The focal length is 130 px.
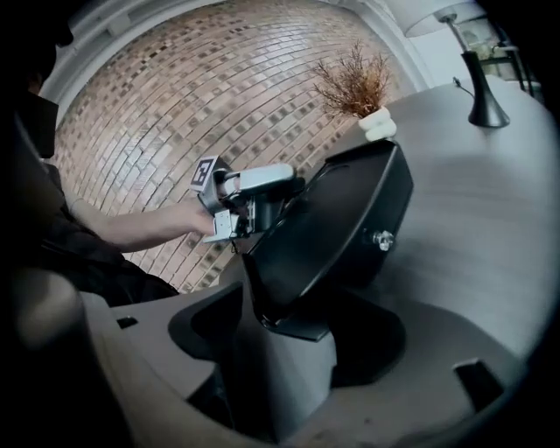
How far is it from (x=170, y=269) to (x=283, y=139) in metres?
0.877

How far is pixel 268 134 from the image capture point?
0.581 m

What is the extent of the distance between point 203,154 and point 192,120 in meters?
0.183

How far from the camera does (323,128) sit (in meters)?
0.669

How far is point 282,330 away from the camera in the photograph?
88 millimetres

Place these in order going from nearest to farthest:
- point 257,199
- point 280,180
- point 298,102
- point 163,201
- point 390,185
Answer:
point 390,185
point 280,180
point 257,199
point 163,201
point 298,102

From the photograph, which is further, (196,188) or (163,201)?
(163,201)

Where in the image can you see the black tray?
(337,219)

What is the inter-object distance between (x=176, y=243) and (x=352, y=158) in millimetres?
726

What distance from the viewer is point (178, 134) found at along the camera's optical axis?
1.451ft

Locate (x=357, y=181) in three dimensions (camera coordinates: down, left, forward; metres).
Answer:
(-0.046, -0.088, 0.135)

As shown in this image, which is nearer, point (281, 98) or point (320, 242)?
point (320, 242)

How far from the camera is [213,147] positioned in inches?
20.16

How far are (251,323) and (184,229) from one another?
8.39 inches

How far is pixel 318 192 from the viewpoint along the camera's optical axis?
0.627ft

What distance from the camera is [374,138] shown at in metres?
0.286

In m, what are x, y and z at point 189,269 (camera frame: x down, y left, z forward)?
(0.238, 0.456, 0.566)

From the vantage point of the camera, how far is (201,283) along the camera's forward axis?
599 mm
